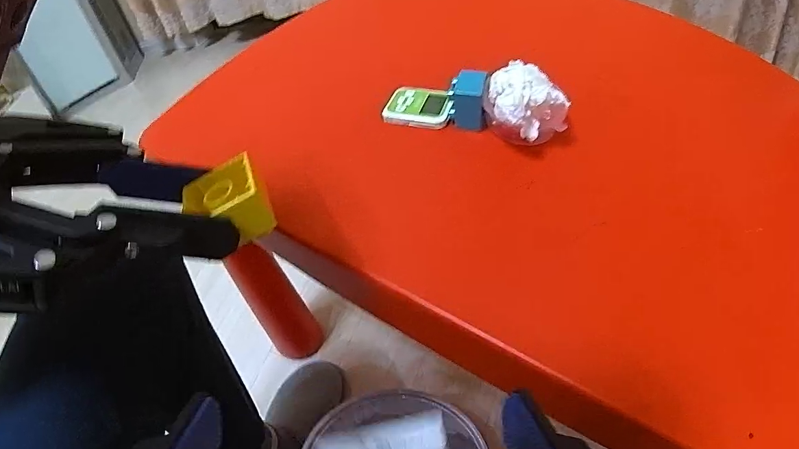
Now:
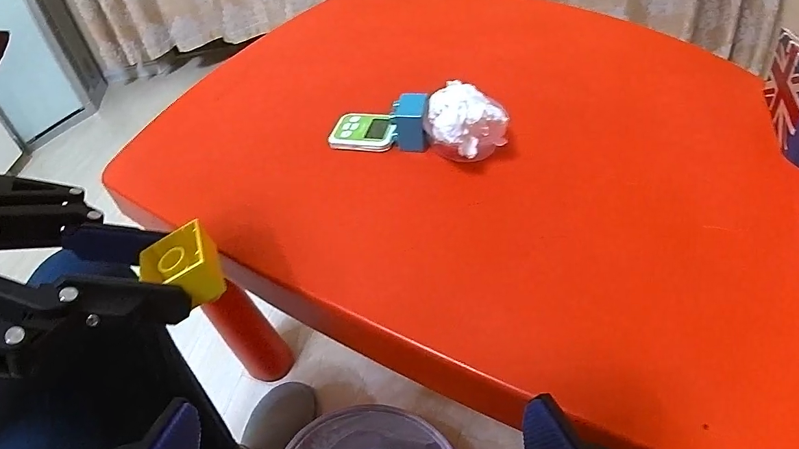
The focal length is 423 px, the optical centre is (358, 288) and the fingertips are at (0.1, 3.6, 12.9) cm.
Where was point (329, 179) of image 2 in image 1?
[379, 151]
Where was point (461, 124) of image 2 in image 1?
[524, 105]
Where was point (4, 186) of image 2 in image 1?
[37, 126]
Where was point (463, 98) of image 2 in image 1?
[527, 78]
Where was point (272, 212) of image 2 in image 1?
[318, 180]
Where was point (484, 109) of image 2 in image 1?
[547, 91]
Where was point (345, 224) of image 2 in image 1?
[397, 199]
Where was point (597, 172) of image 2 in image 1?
[653, 166]
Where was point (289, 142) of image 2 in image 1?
[339, 112]
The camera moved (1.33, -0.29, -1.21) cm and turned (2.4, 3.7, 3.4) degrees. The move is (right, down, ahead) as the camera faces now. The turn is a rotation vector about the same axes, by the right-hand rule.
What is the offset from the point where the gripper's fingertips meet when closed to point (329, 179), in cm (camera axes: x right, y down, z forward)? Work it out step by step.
Match in image 1: (379, 151)
Lens distortion: too large to triangulate
Depth ≈ 28.6 cm
Right of the camera ≈ -2.0 cm
Down from the camera ≈ -7.6 cm
Offset = (right, down, depth) - fingertips = (-2.0, -7.6, 28.6) - (0.1, 3.6, 12.9) = (-2.1, -11.2, 15.7) cm
Between the fingers? no
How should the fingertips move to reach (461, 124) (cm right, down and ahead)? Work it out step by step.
Match in image 1: (524, 105)
Lens distortion: too large to triangulate
Depth ≈ 23.4 cm
Right of the camera ≈ 6.2 cm
Down from the camera ≈ -9.8 cm
Offset = (right, down, depth) - fingertips = (6.2, -9.8, 23.4) - (0.1, 3.6, 12.9) = (6.1, -13.4, 10.5) cm
Between the fingers? no
